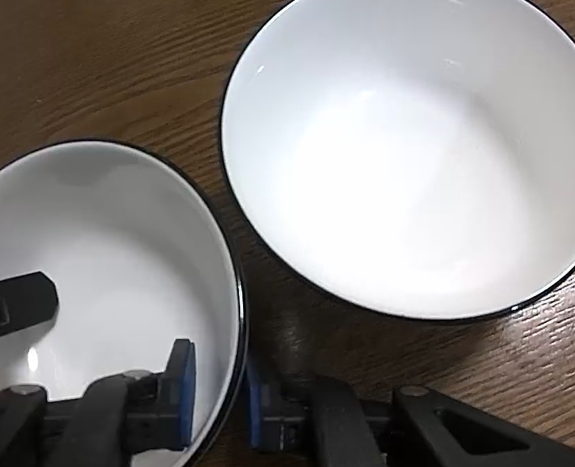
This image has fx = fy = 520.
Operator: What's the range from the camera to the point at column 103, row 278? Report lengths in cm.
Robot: 16.2 centimetres.
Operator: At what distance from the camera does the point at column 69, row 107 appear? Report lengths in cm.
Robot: 23.3 centimetres.
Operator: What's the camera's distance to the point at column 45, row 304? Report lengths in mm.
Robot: 158 millimetres.
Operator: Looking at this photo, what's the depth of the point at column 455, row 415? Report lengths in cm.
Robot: 8.2 centimetres.
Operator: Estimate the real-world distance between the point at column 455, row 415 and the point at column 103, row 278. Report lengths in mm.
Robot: 121 millimetres.
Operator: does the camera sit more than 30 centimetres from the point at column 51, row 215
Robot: Nope.
